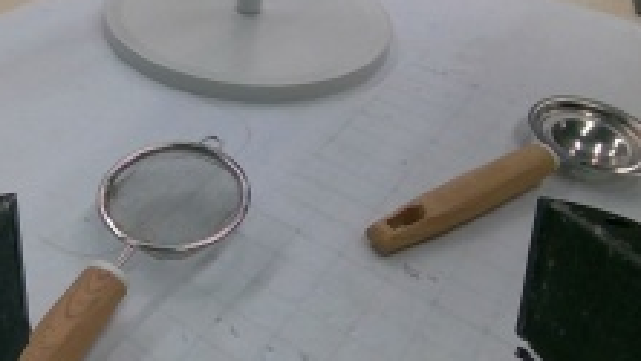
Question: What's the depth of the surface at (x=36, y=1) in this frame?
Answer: Roughly 447 millimeters from the viewpoint.

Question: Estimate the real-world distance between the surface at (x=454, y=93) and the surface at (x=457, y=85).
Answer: Around 12 millimeters.

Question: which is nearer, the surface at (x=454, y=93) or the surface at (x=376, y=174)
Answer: Going with the surface at (x=376, y=174).

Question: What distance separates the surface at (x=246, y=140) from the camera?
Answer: Roughly 357 millimeters.

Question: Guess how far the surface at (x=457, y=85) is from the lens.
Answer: Roughly 442 millimeters from the viewpoint.

